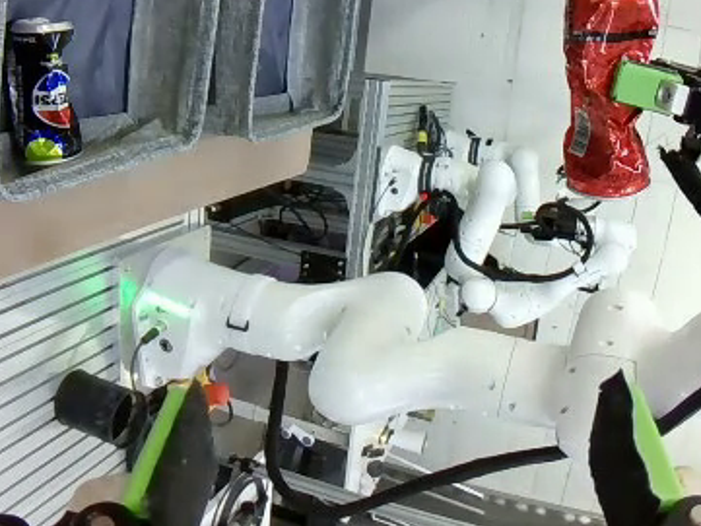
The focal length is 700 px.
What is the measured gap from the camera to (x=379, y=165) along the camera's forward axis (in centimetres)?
193.8

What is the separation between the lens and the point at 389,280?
98.6 cm

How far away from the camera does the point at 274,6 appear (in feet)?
2.919

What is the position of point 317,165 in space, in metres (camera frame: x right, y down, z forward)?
(-0.096, -0.281, 2.025)

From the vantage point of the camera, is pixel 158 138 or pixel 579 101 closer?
pixel 579 101

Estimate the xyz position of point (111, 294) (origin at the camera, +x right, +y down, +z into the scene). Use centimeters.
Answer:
(-33.5, 4.6, 94.9)

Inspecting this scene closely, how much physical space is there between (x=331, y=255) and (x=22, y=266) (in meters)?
1.679

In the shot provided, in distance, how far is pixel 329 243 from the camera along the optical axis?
2.376 metres

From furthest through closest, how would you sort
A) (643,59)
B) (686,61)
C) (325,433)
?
(686,61) → (325,433) → (643,59)

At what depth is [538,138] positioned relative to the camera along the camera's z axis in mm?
3408

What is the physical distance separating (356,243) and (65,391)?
1.262 metres

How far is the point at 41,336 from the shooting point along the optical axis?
0.825 metres

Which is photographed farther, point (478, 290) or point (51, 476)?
point (478, 290)

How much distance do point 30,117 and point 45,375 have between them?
45.3 centimetres

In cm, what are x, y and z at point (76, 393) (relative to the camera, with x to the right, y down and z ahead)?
(-36.1, 17.5, 87.3)

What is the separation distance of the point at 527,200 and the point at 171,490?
230.4 cm

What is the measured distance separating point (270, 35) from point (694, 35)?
286.4 cm

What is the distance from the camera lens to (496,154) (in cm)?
274.2

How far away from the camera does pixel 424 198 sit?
220.9cm

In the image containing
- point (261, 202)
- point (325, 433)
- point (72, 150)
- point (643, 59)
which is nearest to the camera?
point (643, 59)

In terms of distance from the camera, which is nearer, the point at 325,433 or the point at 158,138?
the point at 158,138

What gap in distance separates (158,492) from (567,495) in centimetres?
425.5

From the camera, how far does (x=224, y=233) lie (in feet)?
7.405
